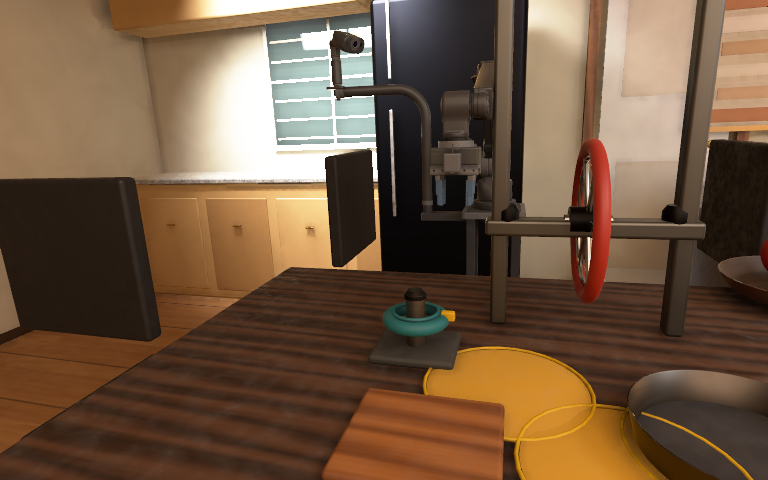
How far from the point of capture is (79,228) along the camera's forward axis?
1116mm

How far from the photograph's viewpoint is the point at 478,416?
2.153 ft

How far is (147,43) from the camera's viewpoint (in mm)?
3691

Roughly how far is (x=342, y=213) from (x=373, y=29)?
1273 millimetres

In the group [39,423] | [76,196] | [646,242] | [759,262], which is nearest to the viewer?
[76,196]

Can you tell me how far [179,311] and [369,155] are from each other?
77.42 inches

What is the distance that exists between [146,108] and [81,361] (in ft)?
7.25

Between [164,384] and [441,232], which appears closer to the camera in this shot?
[164,384]

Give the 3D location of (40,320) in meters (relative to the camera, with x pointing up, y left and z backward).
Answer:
(-0.221, 0.943, -1.235)

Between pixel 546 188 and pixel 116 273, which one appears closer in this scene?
pixel 116 273

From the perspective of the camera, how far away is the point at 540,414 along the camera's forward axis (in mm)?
665

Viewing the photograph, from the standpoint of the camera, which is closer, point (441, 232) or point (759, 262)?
point (759, 262)

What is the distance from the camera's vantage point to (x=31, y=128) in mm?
2864

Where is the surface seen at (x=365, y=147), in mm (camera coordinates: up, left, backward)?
(694, 139, -3376)

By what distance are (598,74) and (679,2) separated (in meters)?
0.54

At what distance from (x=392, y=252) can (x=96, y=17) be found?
2.81 metres

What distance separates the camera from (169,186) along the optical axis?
3.22 m

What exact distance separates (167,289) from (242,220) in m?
0.92

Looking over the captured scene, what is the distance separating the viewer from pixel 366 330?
98.6 centimetres

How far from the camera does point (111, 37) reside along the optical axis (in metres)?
3.41

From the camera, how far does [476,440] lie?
0.61 m

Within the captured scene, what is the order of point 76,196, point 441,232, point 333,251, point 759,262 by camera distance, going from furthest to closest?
point 441,232 > point 333,251 > point 759,262 > point 76,196

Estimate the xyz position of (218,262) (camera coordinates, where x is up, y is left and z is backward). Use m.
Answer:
(-0.163, 1.196, -3.250)
